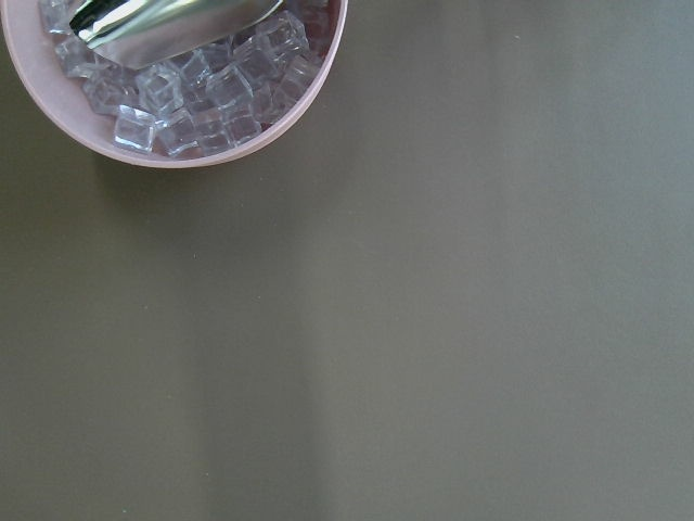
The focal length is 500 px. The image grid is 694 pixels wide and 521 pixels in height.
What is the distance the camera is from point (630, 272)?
0.358 metres

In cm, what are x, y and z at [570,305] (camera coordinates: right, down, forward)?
(16.0, 3.4, 36.0)

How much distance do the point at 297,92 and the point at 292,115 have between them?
0.039 metres

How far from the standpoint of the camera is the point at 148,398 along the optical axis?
14.76 inches

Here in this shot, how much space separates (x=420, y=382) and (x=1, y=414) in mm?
318

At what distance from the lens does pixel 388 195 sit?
1.195 feet

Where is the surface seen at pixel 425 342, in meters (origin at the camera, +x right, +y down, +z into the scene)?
(0.056, 0.061, 0.365)

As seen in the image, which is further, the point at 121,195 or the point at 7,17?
the point at 121,195

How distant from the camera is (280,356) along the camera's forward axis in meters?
0.370

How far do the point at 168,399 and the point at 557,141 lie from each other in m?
0.341

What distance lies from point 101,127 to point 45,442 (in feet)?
0.800

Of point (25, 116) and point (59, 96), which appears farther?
point (25, 116)

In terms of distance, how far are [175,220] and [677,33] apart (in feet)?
1.264

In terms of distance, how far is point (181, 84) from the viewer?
0.315m

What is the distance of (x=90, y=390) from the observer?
376 mm

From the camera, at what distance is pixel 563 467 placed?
363 millimetres

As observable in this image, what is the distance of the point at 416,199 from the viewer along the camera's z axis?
363 mm

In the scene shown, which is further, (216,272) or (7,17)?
(216,272)

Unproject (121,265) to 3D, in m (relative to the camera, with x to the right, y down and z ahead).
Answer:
(-0.169, 0.005, 0.373)

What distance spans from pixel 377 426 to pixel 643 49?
0.330 metres

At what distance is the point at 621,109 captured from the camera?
14.02 inches
